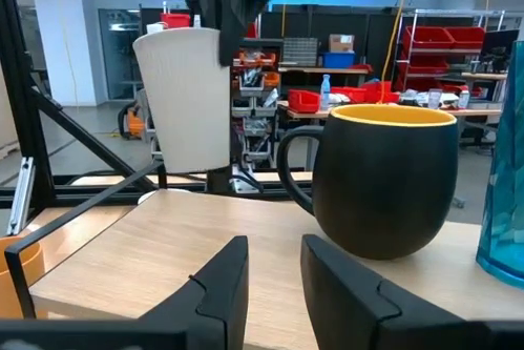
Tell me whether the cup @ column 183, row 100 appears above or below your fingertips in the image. Above.
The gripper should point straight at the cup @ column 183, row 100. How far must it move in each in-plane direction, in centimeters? Left by 5.7 cm / up by 2.8 cm.
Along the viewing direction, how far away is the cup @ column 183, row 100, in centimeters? 26.7 cm.
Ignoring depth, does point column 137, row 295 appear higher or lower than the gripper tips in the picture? Lower.
